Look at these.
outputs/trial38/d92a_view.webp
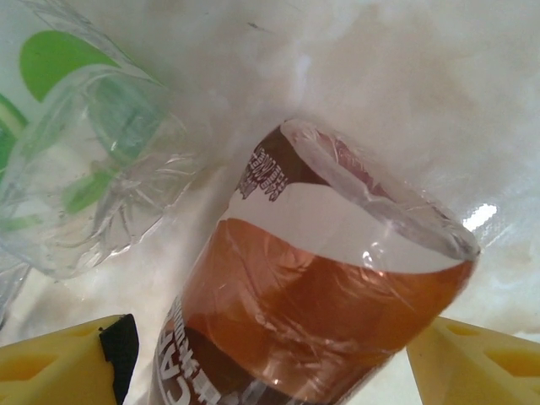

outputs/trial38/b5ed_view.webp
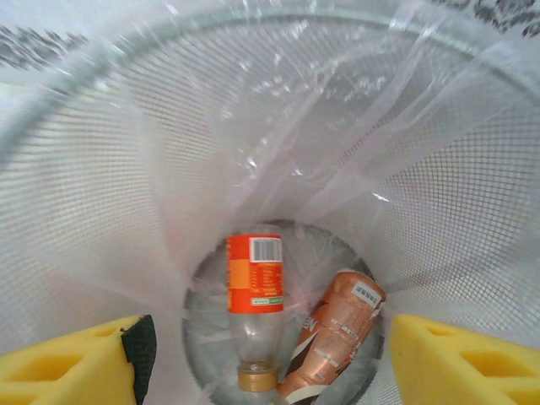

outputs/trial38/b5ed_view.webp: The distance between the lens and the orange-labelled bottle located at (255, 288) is 31.5 centimetres.
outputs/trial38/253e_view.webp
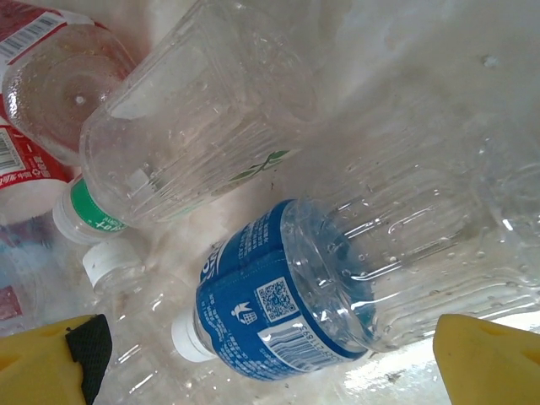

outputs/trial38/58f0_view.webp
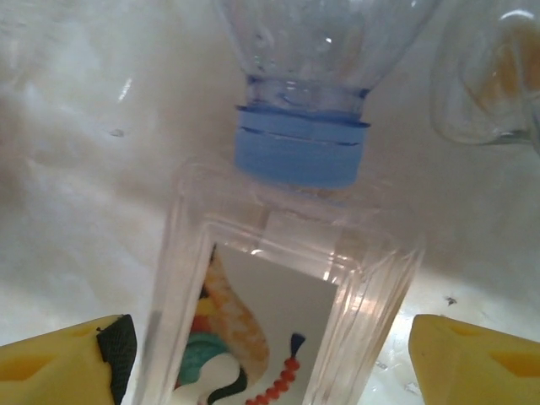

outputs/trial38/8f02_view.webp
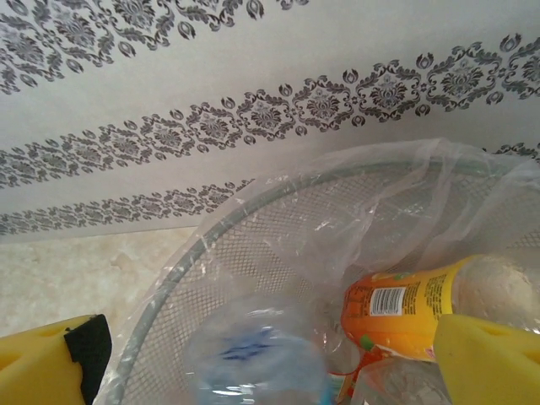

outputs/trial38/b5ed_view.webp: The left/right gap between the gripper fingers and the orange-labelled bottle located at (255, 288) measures 1.4 centimetres to the left.
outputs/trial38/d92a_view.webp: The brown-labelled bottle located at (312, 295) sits 3.8 centimetres from the gripper's fingertips.
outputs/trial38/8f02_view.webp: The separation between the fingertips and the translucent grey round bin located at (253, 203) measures 10.7 centimetres.
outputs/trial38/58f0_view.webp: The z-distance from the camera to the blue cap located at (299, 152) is 7.4 centimetres.
